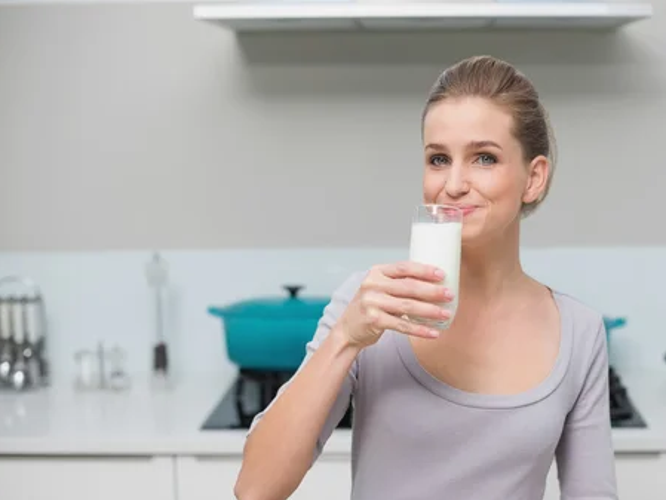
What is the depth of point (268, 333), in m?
2.45
